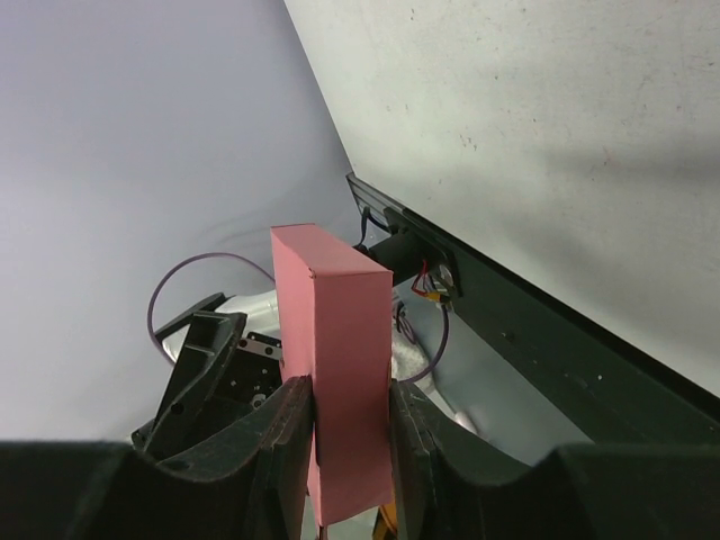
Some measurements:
> In terms of distance from the camera, by what margin does point column 122, row 214 exceed point column 638, row 169?
19.2 in.
> Estimate the distance between the camera and point column 468, row 129.
13.5 in.
> Of point column 30, row 398 and point column 711, row 348, which one is farther from the camera?
Point column 30, row 398.
> What is the Euclidean distance between point column 527, row 100 and point column 52, row 203?
27.5 in.
> Say how far point column 638, row 169 is from point column 468, row 129.
5.9 in.
> I want the one farther from the camera, point column 52, row 203 or point column 527, row 100.
Point column 52, row 203.
